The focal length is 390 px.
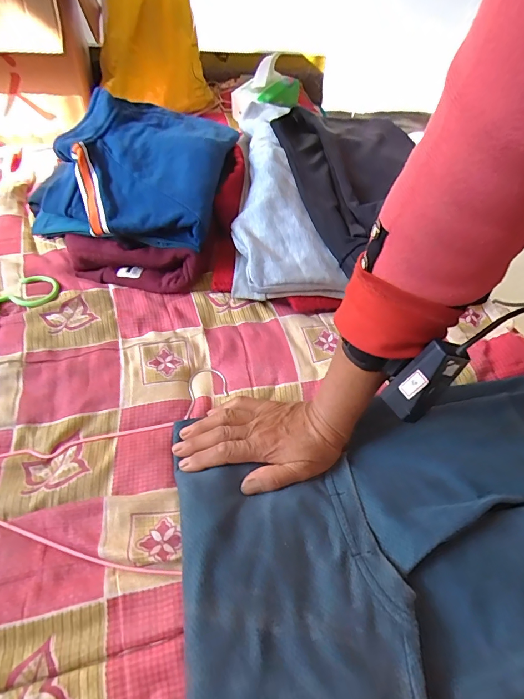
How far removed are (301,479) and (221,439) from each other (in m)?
0.09

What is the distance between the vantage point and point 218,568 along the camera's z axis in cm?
30.5

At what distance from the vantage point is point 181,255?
1.751 ft

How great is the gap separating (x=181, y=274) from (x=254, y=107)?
1.509ft

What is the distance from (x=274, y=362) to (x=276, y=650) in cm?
27.9

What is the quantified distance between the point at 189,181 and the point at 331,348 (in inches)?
11.62

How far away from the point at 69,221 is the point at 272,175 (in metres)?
0.29

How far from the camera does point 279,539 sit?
1.077 feet

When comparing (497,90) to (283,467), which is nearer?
(497,90)

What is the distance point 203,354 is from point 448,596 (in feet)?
1.10

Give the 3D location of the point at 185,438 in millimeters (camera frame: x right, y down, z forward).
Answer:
(-78, 90, 403)

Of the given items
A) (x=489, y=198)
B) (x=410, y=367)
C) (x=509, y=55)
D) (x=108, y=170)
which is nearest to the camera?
(x=509, y=55)

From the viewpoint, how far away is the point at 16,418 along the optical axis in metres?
0.40

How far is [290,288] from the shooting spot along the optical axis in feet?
1.64

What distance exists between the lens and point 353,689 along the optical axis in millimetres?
269

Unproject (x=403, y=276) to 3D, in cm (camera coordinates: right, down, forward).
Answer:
(9.9, -5.1, 27.6)

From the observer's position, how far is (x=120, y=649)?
28.8 cm

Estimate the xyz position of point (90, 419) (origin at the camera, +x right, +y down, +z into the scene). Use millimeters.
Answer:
(-178, 72, 409)

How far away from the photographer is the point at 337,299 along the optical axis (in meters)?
0.52

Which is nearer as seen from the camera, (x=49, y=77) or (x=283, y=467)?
(x=283, y=467)

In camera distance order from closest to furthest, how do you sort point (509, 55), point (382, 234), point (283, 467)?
point (509, 55)
point (382, 234)
point (283, 467)

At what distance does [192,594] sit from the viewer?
29.3 centimetres

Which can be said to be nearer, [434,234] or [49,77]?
[434,234]
